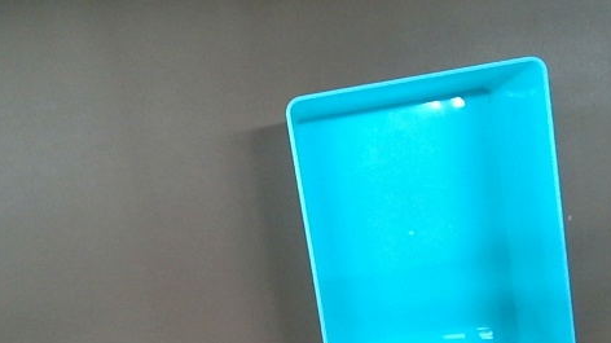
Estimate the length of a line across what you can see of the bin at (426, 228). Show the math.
Physical size ≈ 25.4 cm
Edges: (311, 260), (561, 221)
Size in the image = √((561 − 311)² + (260 − 221)²) = 253 px
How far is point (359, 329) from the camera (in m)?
0.58
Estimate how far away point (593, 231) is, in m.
0.56
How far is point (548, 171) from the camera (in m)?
0.47
